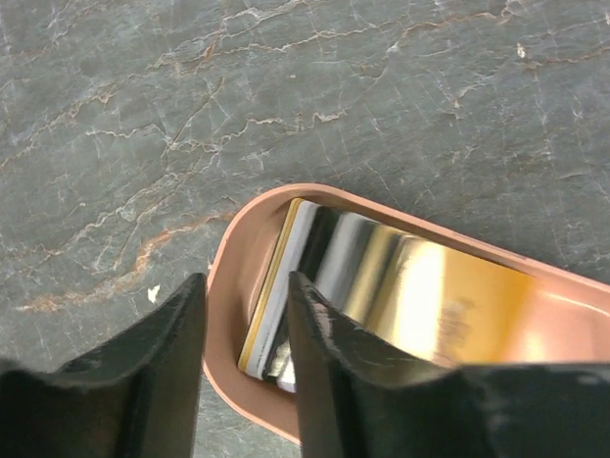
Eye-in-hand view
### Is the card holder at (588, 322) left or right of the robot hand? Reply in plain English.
The lateral correction needed for the card holder at (588, 322) is to the right.

